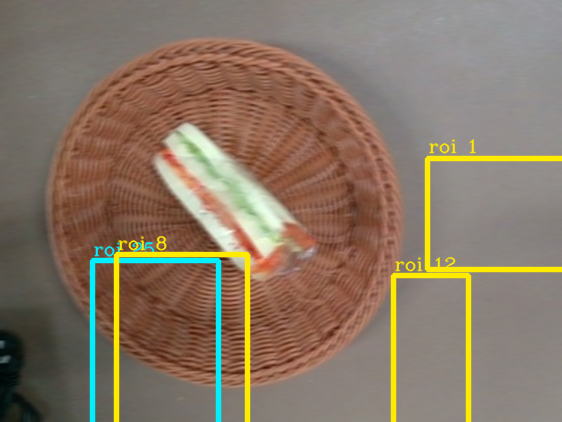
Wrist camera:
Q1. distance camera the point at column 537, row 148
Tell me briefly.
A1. About 0.480 m.

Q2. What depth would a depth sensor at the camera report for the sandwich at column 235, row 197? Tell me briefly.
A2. Depth: 0.399 m.

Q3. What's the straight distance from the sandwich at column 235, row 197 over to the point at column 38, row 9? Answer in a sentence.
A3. It comes to 0.242 m.

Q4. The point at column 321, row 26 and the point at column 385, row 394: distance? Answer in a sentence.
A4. It's about 0.351 m.

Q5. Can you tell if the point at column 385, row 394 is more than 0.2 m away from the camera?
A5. Yes

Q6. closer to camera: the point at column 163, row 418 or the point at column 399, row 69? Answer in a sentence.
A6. The nearer one is the point at column 399, row 69.

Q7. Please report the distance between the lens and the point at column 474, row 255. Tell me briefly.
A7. Approximately 0.500 m.

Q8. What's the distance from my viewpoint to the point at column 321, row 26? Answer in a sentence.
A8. It's about 0.468 m away.

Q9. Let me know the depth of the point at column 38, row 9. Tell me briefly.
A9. Depth: 0.474 m.

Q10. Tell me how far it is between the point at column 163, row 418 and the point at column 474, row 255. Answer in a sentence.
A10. It comes to 0.348 m.

